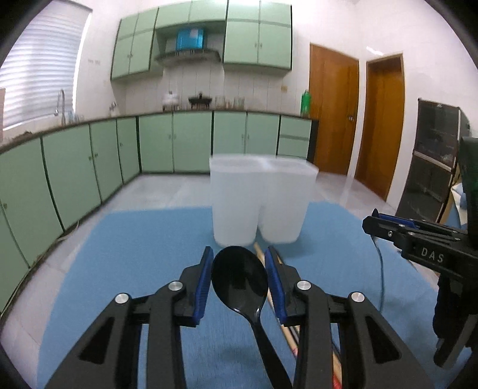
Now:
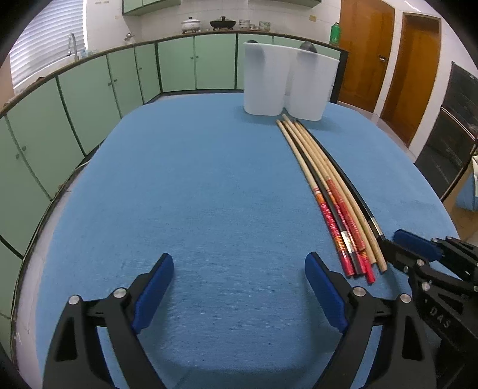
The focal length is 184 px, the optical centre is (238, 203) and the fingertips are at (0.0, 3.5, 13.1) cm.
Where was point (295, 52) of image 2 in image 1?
[266, 172]
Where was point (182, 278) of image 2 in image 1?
out of view
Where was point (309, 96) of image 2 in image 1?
[284, 217]
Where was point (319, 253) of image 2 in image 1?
out of view
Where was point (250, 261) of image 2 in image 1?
out of view
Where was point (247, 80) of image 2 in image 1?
[217, 205]
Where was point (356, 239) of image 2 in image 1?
out of view
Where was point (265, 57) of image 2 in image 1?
[235, 182]
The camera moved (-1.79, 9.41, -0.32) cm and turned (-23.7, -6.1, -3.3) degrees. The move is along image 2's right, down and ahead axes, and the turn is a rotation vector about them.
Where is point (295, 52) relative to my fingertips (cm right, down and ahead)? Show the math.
Match in image 1: (266, 172)
Lens distortion: too large to triangulate
Depth ≈ 18.7 cm
Right of the camera ≈ 8.0 cm
Down from the camera ≈ -21.5 cm
Offset = (right, down, depth) - fingertips = (8.0, -21.5, 18.7) - (0.0, 3.5, 13.1) = (8.0, -25.0, 5.6) cm
Between the fingers? no
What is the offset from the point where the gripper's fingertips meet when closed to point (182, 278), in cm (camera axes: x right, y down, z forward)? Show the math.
Match in image 1: out of view, so can't triangulate
Depth ≈ 11.4 cm
Right of the camera ≈ -3.9 cm
Down from the camera ≈ 5.1 cm
Offset = (right, down, depth) - fingertips = (-3.9, 5.1, 11.4) - (0.0, 3.5, 13.1) = (-3.9, 1.6, -1.7) cm
Between the fingers? maybe
